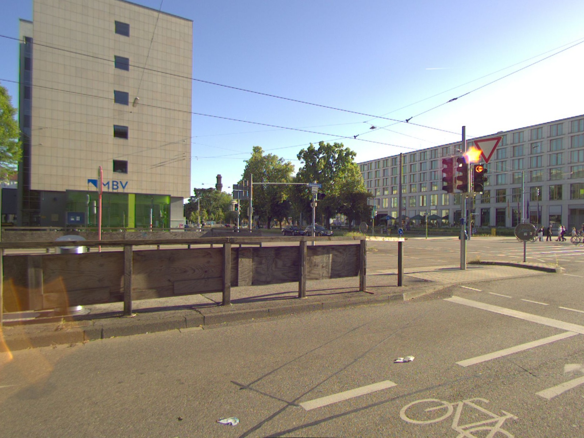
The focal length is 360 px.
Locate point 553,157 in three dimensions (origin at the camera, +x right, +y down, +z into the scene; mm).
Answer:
(54408, -12252, 73683)

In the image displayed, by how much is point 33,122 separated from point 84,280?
117 feet

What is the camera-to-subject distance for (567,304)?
6.62 m

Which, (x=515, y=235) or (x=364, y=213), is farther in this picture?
(x=364, y=213)

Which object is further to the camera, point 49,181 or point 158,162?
point 158,162

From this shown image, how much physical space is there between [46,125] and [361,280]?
35.8 meters

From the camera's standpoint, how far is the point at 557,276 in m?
9.86

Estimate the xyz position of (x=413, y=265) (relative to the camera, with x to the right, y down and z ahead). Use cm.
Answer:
(406, 149, 1188)

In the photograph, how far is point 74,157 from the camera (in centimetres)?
3429

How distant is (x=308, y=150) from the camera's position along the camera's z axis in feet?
215

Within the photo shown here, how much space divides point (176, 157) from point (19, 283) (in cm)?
3612

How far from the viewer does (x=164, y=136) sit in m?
38.2

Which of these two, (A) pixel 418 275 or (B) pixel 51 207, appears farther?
(B) pixel 51 207

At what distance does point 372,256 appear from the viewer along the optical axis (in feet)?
49.7

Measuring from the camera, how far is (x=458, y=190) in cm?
1106

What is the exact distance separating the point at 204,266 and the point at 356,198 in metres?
53.6

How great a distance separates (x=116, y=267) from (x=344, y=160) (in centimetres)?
6116

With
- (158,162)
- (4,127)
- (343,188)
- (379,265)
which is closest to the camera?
(379,265)

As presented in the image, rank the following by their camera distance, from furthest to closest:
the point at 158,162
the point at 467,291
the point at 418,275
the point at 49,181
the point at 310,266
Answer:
the point at 158,162, the point at 49,181, the point at 418,275, the point at 467,291, the point at 310,266

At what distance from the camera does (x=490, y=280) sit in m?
9.07

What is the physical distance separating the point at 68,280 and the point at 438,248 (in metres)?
19.7

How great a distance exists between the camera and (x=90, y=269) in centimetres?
490

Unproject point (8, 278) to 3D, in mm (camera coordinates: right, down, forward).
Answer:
(-3492, 707, 4504)
